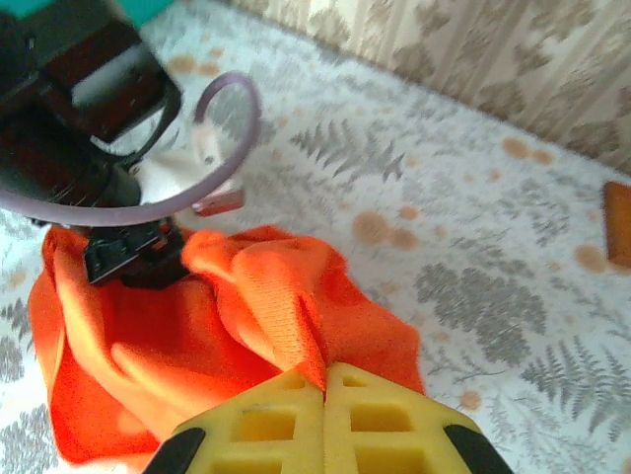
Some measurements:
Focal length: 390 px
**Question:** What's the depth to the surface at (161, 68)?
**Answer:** 21.4 cm

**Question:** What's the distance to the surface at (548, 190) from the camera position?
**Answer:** 52.4 cm

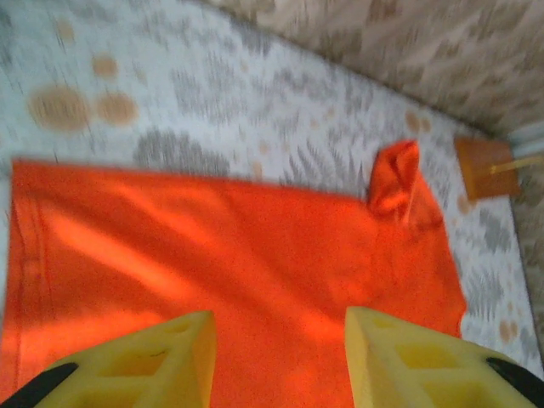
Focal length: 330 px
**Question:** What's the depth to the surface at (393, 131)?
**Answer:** 51.1 cm

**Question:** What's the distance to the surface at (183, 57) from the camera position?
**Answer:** 32.5 cm

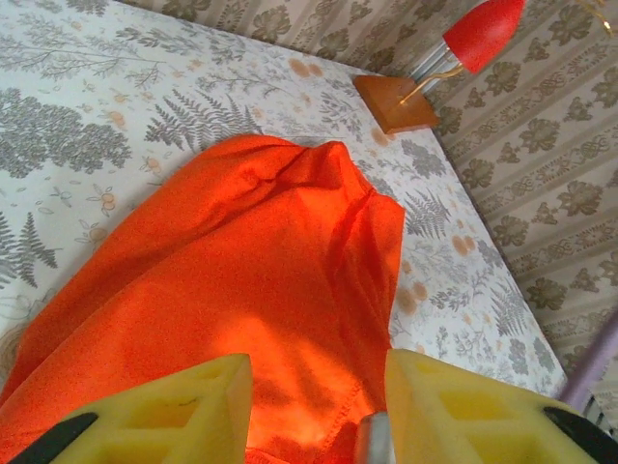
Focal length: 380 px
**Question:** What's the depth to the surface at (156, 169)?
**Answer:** 37.3 cm

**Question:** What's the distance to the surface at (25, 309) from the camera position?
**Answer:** 26.0 cm

